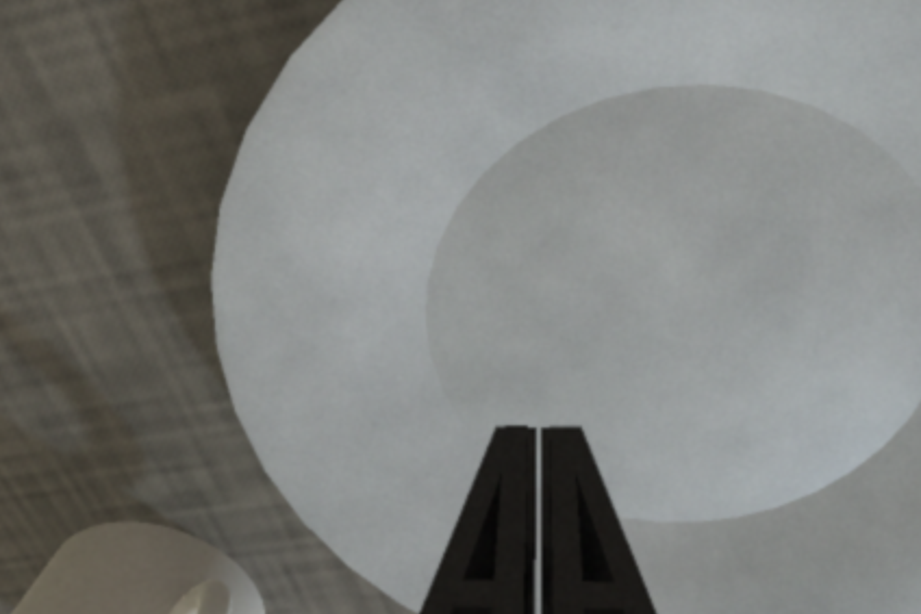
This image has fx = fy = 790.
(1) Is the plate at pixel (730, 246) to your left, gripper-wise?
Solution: Nope
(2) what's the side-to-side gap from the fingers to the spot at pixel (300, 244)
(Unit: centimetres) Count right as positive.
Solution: -6.4
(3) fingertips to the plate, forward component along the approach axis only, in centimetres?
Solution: 10.4
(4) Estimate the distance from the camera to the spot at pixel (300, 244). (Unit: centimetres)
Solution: 21.1
